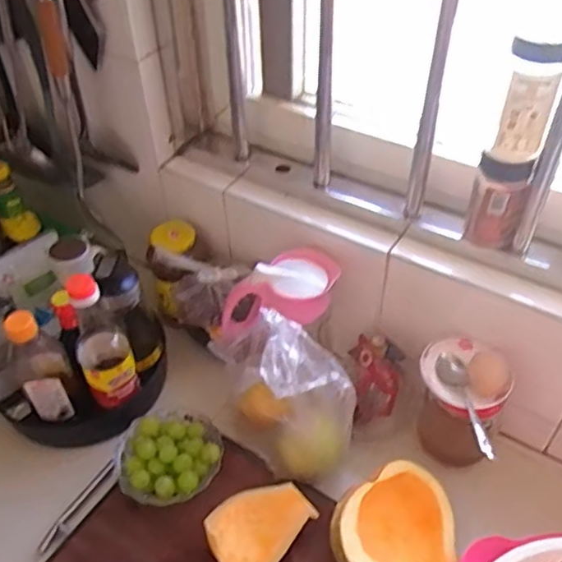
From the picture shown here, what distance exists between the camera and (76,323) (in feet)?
2.504

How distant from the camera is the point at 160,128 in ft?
2.857

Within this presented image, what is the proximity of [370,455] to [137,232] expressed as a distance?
49.9 centimetres

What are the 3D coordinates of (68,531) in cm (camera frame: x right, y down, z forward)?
(-26.4, 31.1, 72.4)

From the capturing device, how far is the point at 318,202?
0.830 metres

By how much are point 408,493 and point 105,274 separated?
459 millimetres

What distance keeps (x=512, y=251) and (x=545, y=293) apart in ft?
0.251

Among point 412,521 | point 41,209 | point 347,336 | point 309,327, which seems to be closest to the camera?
point 412,521

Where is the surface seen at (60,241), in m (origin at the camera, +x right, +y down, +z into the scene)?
(-0.314, -0.057, 0.843)

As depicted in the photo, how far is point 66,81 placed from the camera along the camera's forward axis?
31.07 inches

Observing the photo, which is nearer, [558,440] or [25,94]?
[558,440]

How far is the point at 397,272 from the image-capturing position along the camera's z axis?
801 millimetres

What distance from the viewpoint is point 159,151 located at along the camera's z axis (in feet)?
2.921

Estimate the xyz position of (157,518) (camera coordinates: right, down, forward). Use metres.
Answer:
(-0.150, 0.288, 0.710)

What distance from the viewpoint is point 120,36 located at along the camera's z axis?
2.534 feet

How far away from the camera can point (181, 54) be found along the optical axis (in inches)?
33.05

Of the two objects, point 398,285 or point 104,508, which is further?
point 398,285

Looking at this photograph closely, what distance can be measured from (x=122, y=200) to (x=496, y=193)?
0.571 meters

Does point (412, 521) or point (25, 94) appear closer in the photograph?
point (412, 521)

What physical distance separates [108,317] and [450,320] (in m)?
0.450

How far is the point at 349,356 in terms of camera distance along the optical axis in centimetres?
86.5

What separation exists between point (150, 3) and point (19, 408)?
22.61 inches

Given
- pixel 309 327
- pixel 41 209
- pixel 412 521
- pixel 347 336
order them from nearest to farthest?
pixel 412 521 < pixel 309 327 < pixel 347 336 < pixel 41 209
